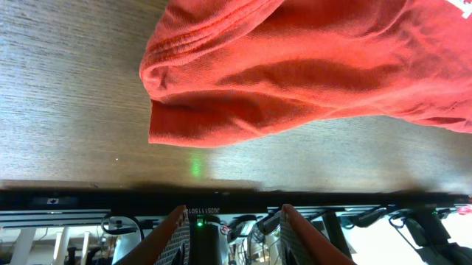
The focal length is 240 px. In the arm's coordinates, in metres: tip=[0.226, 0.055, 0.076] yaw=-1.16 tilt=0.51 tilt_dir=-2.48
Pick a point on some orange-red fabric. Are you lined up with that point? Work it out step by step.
Orange-red fabric: at (259, 66)
Where the gripper would land: (218, 88)
Error right in the picture ≈ 0.024 m
Error up in the picture ≈ 0.012 m
Picture right, in the arm's axes = (cos(yaw), sin(yaw)) = (cos(-1.16), sin(-1.16)) = (0.399, -0.917)
Picture up, in the arm's axes = (-sin(yaw), cos(yaw)) = (0.917, 0.399)
Move = error right × picture right + error up × picture up = 0.024 × (0.399, -0.917) + 0.012 × (0.917, 0.399) = (0.021, -0.017) m
Target = tip + move = (0.226, 0.055) + (0.021, -0.017) = (0.247, 0.038) m
Length of the move = √(0.021² + (-0.017)²) = 0.027 m
Lined up (within 0.02 m)? 0.027 ≥ 0.02, so no
